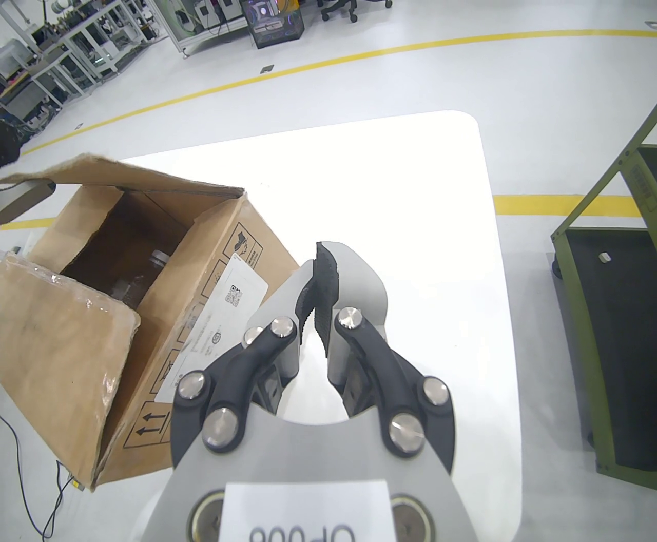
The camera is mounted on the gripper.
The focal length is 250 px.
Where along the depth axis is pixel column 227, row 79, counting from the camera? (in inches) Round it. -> Around 86 inches.
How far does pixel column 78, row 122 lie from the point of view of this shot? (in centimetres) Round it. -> Around 289 centimetres.
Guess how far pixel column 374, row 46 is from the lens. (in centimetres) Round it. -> Around 178 centimetres.
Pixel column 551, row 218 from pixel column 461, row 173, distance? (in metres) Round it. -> Around 0.86 metres.
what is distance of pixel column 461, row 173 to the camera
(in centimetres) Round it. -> Around 36 centimetres.
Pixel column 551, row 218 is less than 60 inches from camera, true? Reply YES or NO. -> YES.
